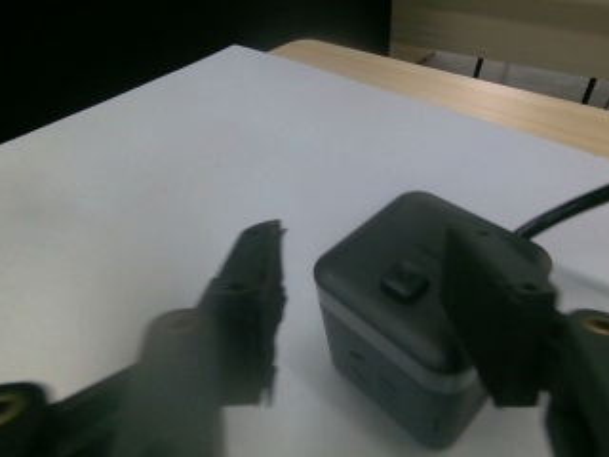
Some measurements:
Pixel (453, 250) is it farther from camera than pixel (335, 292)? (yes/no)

no

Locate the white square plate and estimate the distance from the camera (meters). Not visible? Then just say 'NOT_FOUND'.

NOT_FOUND

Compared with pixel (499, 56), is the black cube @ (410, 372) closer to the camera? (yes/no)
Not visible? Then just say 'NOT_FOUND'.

yes

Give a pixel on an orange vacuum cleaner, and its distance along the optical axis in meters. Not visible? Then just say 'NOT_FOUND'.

NOT_FOUND

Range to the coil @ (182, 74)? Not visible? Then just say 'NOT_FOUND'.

NOT_FOUND

